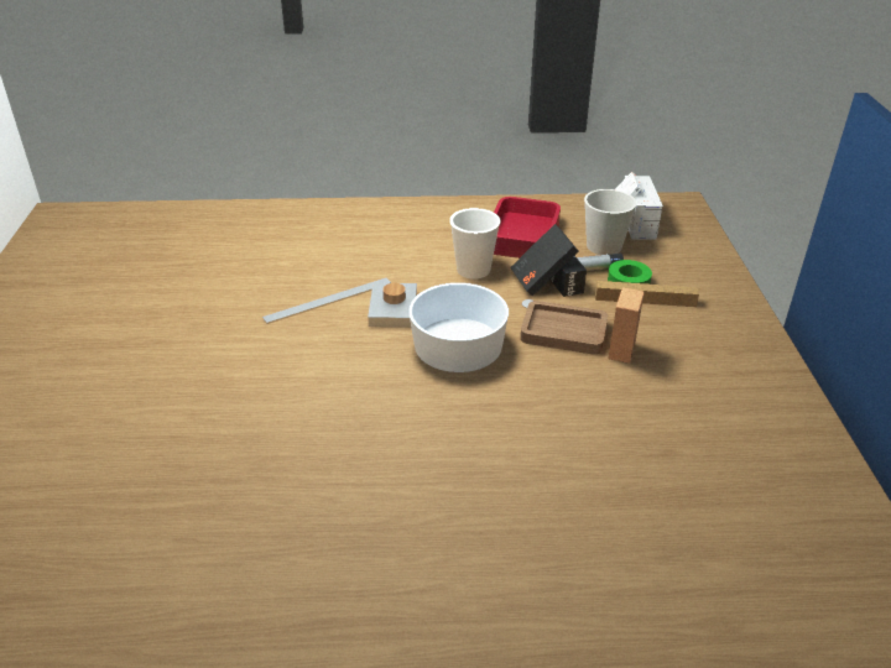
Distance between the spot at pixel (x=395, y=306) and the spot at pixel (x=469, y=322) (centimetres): 9.9
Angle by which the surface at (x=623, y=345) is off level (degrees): 90
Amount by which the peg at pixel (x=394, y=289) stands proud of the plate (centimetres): 1.4
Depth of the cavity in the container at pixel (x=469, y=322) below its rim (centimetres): 5.0
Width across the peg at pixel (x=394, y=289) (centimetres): 3.0
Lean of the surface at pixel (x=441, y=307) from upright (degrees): 6
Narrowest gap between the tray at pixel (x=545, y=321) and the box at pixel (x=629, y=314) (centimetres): 1.0
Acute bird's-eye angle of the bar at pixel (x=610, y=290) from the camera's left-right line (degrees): 7
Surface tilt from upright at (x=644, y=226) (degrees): 0
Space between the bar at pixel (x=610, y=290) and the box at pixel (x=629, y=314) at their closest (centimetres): 8.5
